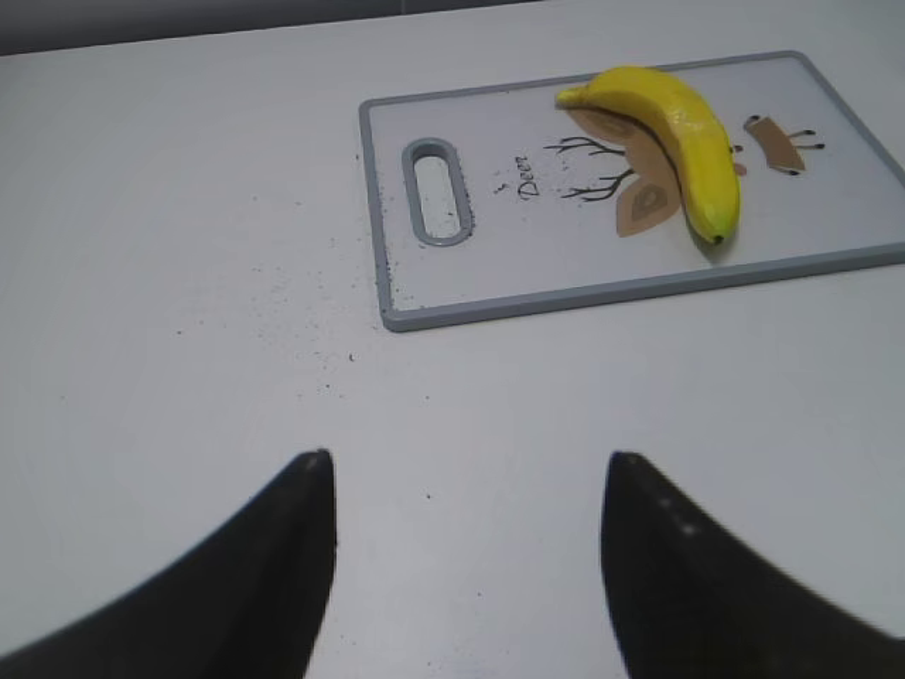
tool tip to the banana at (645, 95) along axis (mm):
414
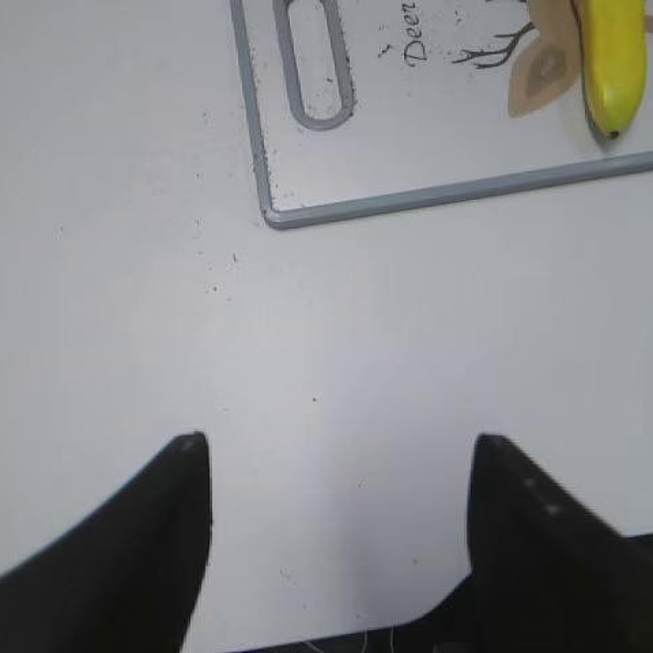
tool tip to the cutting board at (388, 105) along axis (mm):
331
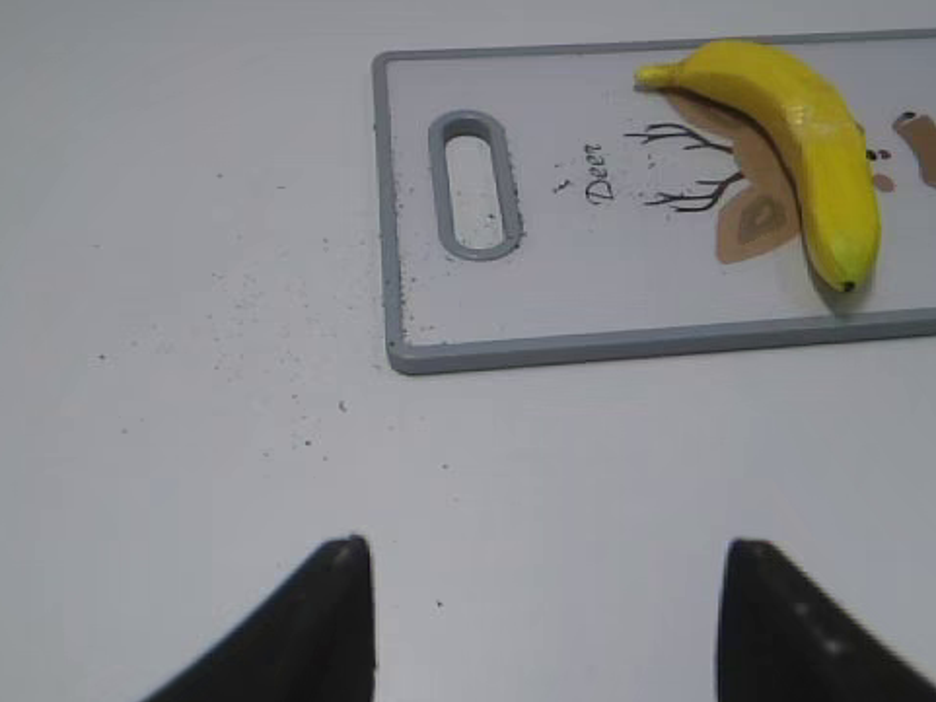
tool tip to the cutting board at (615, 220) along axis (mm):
365
